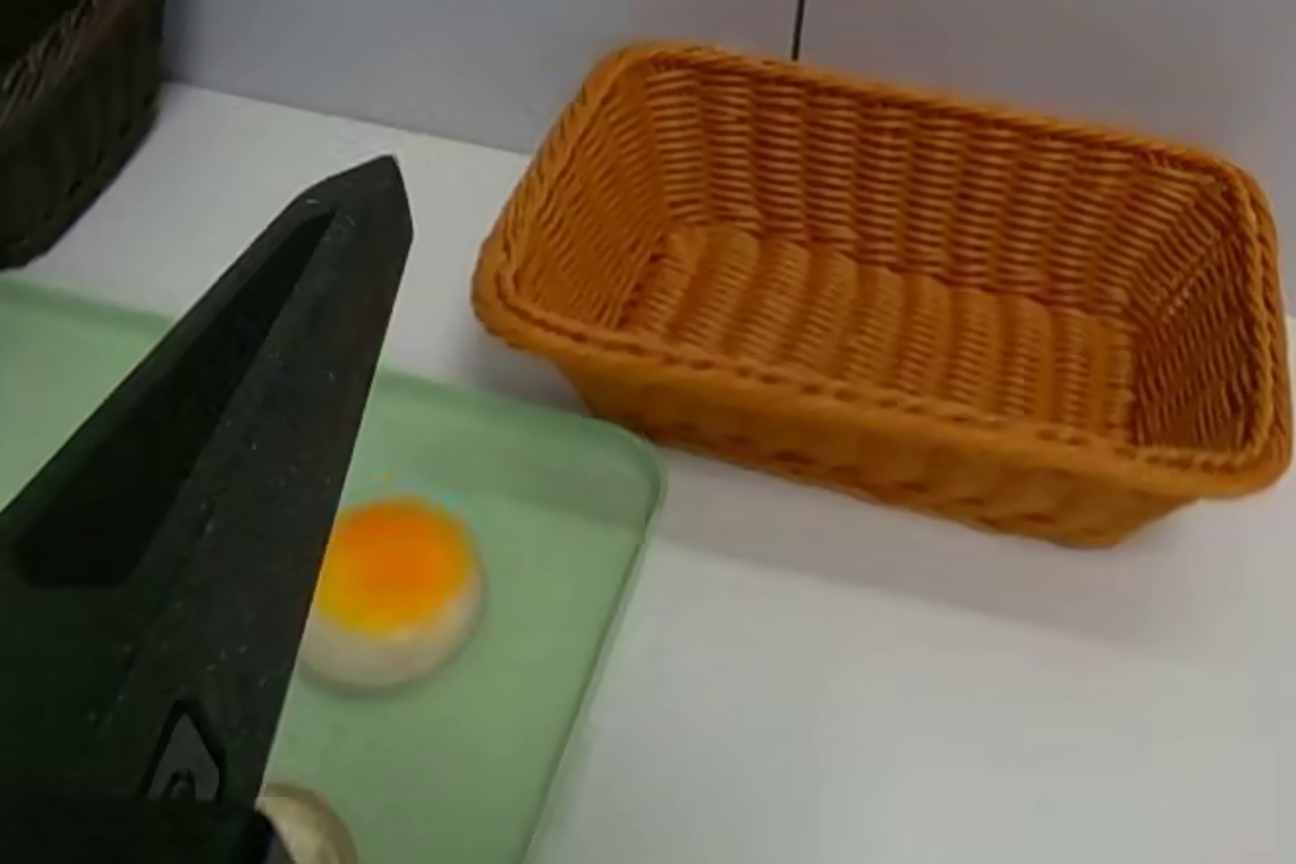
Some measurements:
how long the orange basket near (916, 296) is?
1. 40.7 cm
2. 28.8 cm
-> 2
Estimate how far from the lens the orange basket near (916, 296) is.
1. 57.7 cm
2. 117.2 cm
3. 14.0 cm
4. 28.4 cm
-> 1
